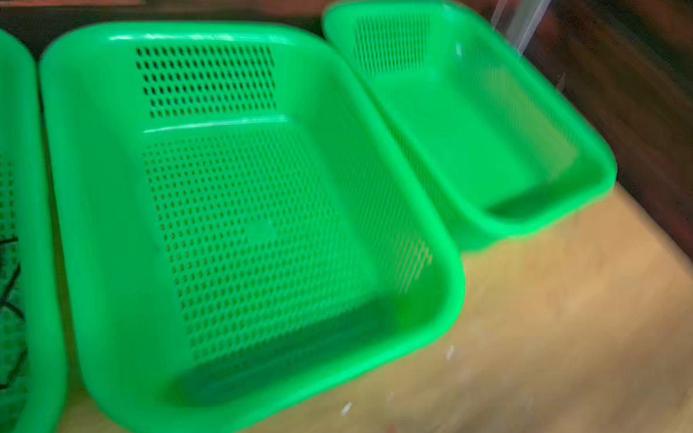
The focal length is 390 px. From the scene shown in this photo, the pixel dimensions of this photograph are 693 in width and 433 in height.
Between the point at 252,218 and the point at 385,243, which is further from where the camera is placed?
the point at 252,218

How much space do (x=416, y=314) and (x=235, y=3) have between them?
38.9 centimetres

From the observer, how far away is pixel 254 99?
19.72 inches

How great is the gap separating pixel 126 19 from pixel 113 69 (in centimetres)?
7.1

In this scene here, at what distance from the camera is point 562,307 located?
16.94 inches

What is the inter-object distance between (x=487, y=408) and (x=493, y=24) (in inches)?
25.51

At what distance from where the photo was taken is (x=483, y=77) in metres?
0.60

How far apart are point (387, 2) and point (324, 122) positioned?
0.21m

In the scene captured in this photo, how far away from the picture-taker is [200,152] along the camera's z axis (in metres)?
0.47

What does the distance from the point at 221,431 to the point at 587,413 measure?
1.164 feet

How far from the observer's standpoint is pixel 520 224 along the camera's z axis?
0.36 m

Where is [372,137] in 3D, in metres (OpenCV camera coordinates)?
(0.031, -0.073, 0.406)

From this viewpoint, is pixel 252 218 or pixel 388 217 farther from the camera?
pixel 252 218

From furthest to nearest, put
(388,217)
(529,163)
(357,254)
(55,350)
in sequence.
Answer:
(529,163) > (357,254) > (388,217) > (55,350)

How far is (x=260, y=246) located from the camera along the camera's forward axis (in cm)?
41.3

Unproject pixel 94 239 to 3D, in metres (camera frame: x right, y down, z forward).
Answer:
(-0.167, 0.017, 0.300)

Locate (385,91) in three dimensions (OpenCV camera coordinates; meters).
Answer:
(0.066, -0.173, 0.606)

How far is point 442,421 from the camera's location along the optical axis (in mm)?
336

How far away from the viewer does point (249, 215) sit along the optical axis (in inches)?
17.02

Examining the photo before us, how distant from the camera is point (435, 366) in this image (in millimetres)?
367

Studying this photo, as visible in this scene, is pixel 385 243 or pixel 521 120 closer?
pixel 385 243

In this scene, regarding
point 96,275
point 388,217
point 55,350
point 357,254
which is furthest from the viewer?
point 357,254

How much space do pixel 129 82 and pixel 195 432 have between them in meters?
0.34
